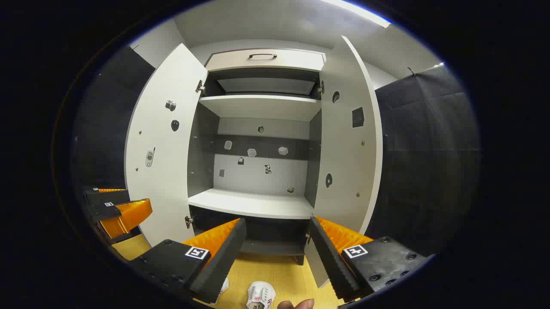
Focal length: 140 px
* **the shoe cabinet @ <253, 204> depth from viewpoint:** 50.9 cm
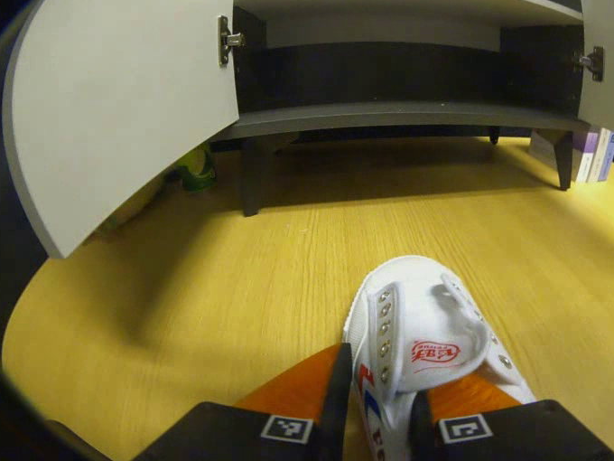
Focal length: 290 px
* **point <174, 48> depth from viewpoint:** 15.2 cm
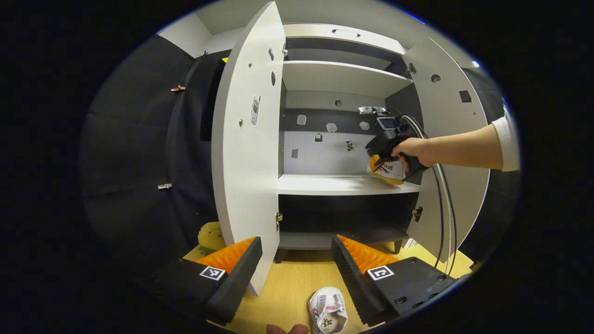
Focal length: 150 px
* **point <338, 140> depth from viewpoint:** 62.1 cm
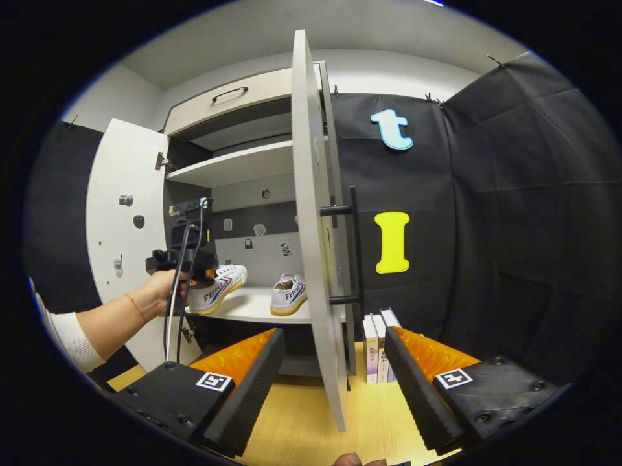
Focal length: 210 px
* **point <494, 199> depth from viewpoint:** 61.3 cm
